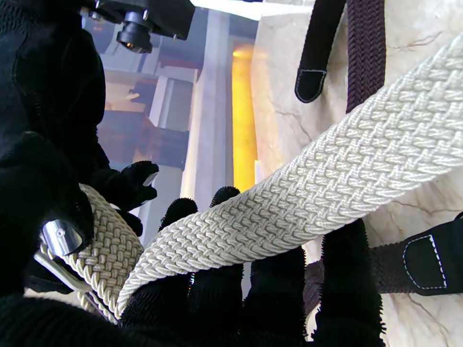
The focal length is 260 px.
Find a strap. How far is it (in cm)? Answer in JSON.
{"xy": [309, 57], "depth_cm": 29.3}
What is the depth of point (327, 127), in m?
0.294
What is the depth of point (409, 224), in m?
0.172
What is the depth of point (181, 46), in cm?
83.7
